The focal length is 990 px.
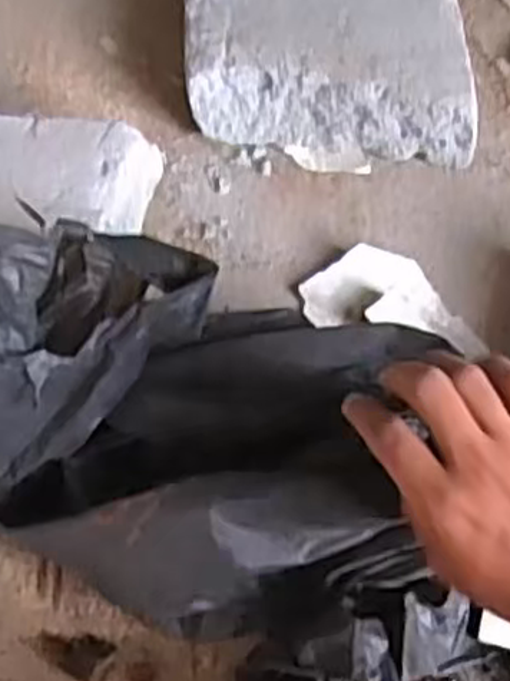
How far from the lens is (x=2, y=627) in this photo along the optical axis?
0.61m

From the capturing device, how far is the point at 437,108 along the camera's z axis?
676 millimetres

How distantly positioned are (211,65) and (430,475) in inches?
15.46

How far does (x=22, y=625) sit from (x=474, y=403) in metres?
0.33

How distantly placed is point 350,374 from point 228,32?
27.6 centimetres

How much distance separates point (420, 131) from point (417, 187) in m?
0.04

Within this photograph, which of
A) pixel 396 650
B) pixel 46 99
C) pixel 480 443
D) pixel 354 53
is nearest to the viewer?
pixel 480 443

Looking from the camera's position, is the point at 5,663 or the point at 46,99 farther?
the point at 46,99

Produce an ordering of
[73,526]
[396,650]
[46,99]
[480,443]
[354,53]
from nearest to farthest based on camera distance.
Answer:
[480,443], [396,650], [73,526], [354,53], [46,99]

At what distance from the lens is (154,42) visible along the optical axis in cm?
80.5

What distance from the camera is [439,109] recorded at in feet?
2.22

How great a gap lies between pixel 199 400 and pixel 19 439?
0.11 meters

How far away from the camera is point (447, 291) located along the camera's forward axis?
67.7 cm

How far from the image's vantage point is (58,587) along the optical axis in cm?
61.8

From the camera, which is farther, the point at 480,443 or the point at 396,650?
the point at 396,650

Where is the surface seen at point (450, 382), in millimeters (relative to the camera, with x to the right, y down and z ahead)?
(88, 19, 437)

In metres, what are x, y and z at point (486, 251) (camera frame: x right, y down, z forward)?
(0.164, -0.063, 0.689)

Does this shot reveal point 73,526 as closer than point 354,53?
Yes

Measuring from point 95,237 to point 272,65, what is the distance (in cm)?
20.3

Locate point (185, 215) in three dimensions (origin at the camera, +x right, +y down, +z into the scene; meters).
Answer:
(-0.050, -0.090, 0.726)

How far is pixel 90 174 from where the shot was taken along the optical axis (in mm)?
669

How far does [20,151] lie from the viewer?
68.4cm

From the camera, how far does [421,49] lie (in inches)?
27.22
